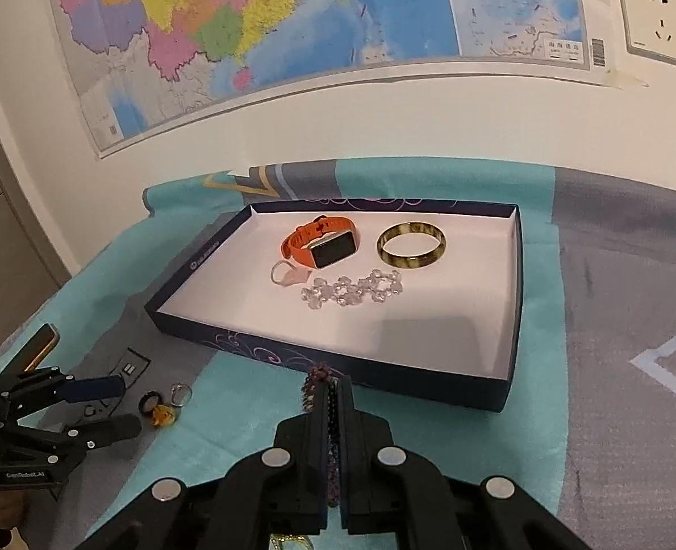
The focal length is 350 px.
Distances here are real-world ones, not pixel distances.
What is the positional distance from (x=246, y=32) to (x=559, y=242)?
42.8 cm

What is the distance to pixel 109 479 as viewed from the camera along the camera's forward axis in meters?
0.18

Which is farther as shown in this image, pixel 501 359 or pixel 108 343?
pixel 108 343

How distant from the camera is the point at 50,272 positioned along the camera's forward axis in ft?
3.64

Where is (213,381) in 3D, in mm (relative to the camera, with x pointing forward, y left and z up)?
(239, 93, -78)

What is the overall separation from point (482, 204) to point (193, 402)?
0.29m

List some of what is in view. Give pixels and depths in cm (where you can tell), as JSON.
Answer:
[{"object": "clear crystal bracelet", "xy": [355, 288]}, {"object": "orange watch", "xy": [324, 243], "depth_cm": 30.4}, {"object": "small pink ring", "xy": [287, 274]}, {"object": "mottled bangle", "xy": [410, 245]}]

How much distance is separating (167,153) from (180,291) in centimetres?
37.2

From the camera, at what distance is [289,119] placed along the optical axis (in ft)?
1.38

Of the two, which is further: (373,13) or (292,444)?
(373,13)

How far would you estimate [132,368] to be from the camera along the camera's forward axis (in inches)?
10.51

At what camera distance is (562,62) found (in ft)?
0.79

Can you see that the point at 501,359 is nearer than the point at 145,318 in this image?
Yes

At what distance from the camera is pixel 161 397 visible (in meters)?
0.23

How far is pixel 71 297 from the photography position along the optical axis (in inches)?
16.35

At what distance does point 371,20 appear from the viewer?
0.980ft

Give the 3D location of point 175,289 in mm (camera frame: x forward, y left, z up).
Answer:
(314, 159, -12)

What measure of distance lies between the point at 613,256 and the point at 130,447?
0.42 metres
